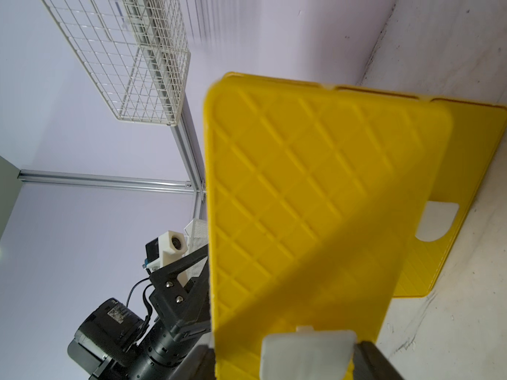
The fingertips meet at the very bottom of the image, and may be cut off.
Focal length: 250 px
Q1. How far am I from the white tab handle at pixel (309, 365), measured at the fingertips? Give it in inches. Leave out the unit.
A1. 0.4

